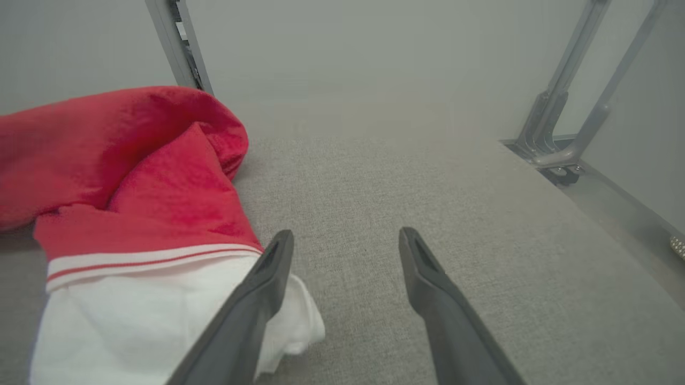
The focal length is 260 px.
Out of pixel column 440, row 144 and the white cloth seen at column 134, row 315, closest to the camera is the white cloth seen at column 134, row 315.
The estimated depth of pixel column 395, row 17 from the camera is 58.6 cm.
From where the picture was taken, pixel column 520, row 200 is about 20.0 cm away.
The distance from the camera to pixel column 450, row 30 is 61.8 cm.
